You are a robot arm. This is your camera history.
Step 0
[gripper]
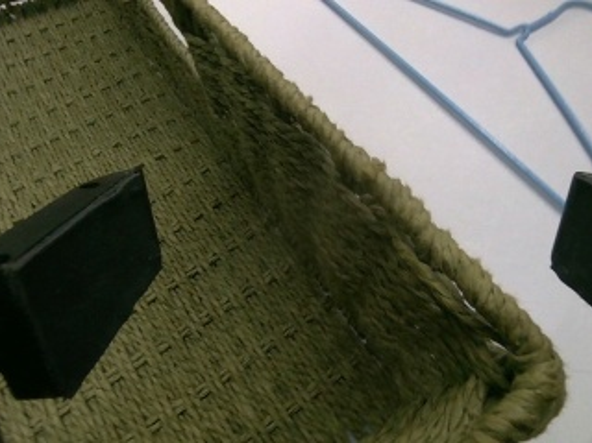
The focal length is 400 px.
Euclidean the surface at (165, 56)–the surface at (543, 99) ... 26 cm.
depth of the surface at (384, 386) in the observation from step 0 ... 18 cm.
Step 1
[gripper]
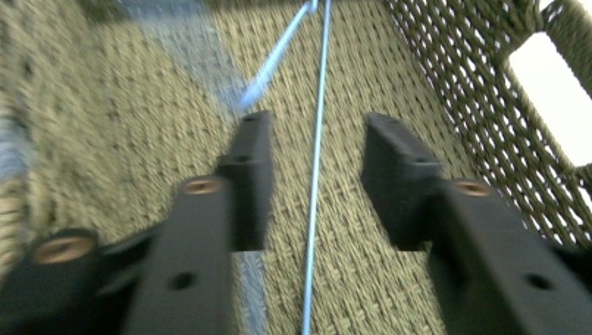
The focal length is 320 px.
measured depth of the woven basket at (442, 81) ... 26 cm.
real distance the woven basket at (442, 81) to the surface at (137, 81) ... 24 cm.
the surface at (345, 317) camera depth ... 19 cm.
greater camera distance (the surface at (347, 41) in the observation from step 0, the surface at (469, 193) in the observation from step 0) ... The surface at (347, 41) in the observation from step 0.
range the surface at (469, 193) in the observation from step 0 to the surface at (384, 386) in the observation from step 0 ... 12 cm.
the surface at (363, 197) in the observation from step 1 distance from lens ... 22 cm.
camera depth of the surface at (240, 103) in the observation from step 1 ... 23 cm.
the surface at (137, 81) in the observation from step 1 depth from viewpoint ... 22 cm.
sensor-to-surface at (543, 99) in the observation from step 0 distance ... 27 cm.
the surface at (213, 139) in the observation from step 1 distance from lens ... 22 cm.
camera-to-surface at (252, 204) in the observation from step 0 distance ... 23 cm.
